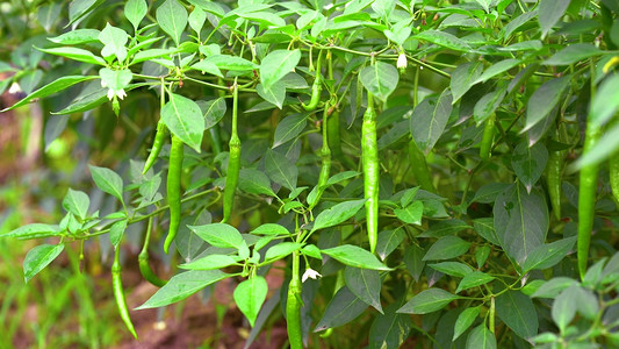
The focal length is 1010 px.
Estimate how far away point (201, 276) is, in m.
0.662
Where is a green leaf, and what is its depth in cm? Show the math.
Location: (182, 287)
Endpoints: (136, 308), (221, 271)
Size in pixels = √((221 − 136)² + (308 − 271)²) = 93 px
Actual size ≈ 6.0 cm
Depth = focal length × actual size ÷ size in pixels = 1010 × 6.0 ÷ 93 = 65.2 cm
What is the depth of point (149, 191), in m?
0.813
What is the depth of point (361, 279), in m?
0.749
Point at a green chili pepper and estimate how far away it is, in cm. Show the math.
Location: (371, 171)
Endpoints: (368, 91), (373, 253)
Size in pixels = √((373 − 368)² + (253 − 91)²) = 162 px
Actual size ≈ 11.3 cm
Depth = focal length × actual size ÷ size in pixels = 1010 × 11.3 ÷ 162 = 70.5 cm
